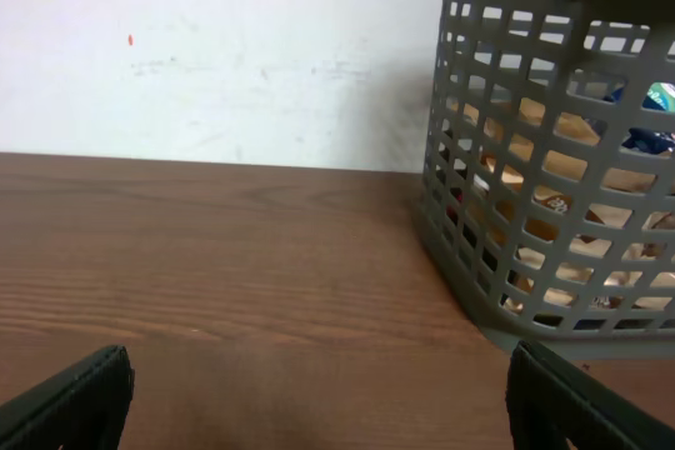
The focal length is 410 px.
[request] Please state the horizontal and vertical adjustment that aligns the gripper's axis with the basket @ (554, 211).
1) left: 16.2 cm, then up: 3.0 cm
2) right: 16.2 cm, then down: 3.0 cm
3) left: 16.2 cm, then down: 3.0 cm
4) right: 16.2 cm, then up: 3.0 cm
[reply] 2
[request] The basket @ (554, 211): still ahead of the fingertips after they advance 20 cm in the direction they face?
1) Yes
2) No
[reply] 2
